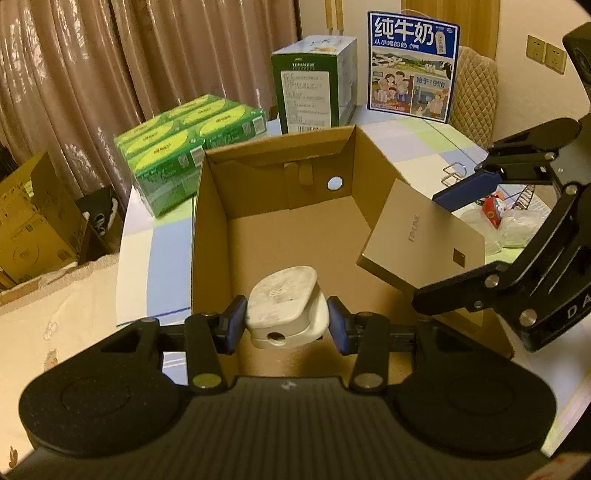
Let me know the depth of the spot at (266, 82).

129.9 centimeters

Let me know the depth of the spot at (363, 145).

34.3 centimeters

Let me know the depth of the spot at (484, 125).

77.3 centimeters

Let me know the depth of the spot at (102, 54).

89.2 centimeters

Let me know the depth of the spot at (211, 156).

34.2 centimeters

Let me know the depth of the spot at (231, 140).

46.4 centimeters

